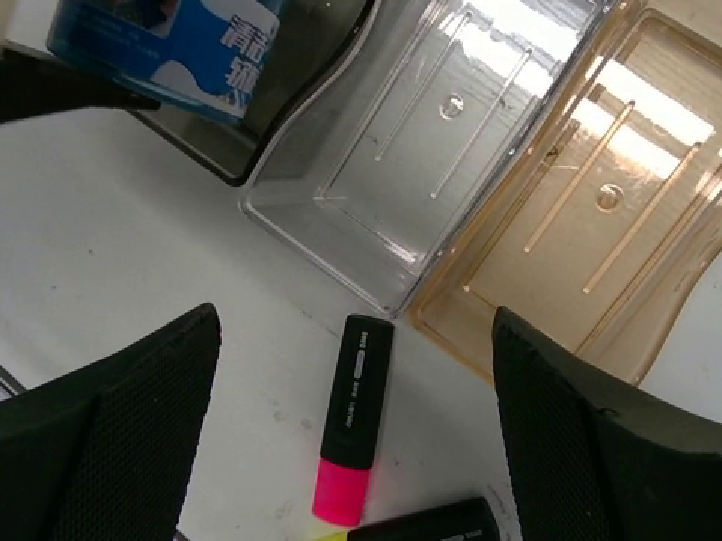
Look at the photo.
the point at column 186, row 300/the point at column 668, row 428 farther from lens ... The point at column 186, row 300.
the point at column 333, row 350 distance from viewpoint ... 30.3 cm.
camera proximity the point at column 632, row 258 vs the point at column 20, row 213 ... The point at column 632, row 258.
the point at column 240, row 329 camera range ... 31.8 cm.
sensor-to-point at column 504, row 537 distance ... 28.9 cm.
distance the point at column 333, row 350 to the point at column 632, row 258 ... 14.9 cm.
